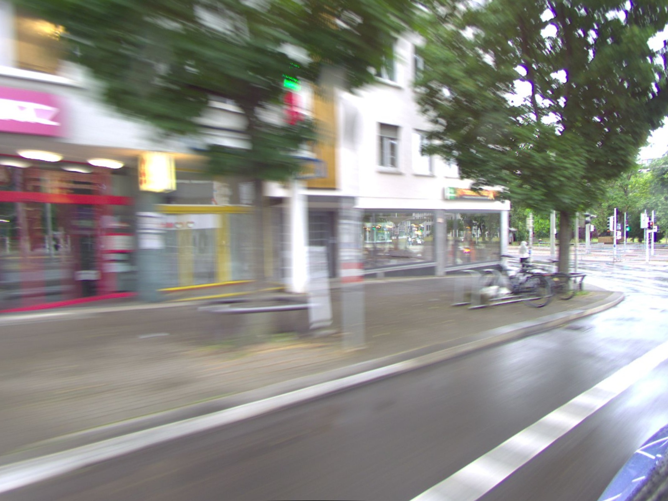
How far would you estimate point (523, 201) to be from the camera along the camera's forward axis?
10.3 meters

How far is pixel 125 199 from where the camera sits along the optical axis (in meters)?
10.0

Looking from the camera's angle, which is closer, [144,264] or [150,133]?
[150,133]

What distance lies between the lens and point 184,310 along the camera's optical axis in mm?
7731

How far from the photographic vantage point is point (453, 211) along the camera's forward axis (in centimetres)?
1880

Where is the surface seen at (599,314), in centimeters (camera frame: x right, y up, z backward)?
(585, -136, -940)

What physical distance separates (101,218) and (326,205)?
6.64 meters

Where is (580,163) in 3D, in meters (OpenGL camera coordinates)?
(5.67, 1.93, -9.76)

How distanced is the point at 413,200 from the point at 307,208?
5.05 meters

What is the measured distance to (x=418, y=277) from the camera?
636 inches

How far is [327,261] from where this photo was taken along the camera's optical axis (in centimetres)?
1424

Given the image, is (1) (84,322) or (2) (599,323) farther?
(2) (599,323)

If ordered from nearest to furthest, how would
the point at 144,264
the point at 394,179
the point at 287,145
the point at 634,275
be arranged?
1. the point at 287,145
2. the point at 144,264
3. the point at 394,179
4. the point at 634,275

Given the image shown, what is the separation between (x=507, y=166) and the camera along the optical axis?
10443 mm

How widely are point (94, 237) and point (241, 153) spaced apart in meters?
6.51

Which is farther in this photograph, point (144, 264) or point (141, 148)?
point (144, 264)

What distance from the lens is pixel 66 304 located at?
885cm

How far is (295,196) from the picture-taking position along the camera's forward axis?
34.9ft

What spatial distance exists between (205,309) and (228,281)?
375 centimetres

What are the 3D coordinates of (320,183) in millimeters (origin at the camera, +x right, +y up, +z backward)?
(-460, 2087, -13375)

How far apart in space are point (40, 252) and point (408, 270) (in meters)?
13.3

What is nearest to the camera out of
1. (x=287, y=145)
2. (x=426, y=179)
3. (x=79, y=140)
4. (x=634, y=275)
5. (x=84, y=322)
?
(x=287, y=145)

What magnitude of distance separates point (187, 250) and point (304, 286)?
343cm
